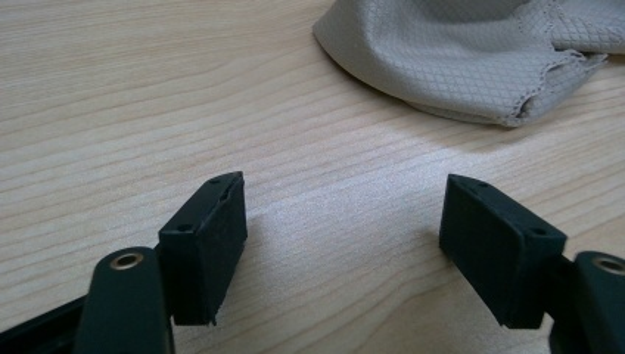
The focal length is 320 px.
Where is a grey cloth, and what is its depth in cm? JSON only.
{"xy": [460, 55], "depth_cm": 13.9}
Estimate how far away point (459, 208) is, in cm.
8.2
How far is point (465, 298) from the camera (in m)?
0.10
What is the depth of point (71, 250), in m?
0.10
